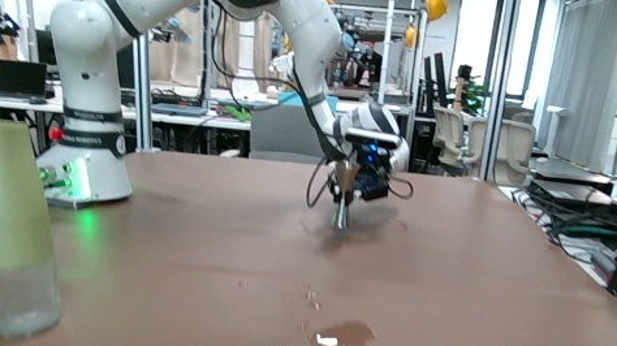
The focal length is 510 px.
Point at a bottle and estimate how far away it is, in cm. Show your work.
Location: (12, 226)
Edge pixels: (0, 121), (26, 336)
Apparent size = sqrt((26 - 0)^2 + (336 - 121)^2) = 217 px
Real size: about 23.7 cm
Distance from the camera = focal length * real size / apparent size = 510 * 23.7 / 217 = 55.7 cm
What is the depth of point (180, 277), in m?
0.751
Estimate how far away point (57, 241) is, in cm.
84.6
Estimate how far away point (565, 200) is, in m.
1.320
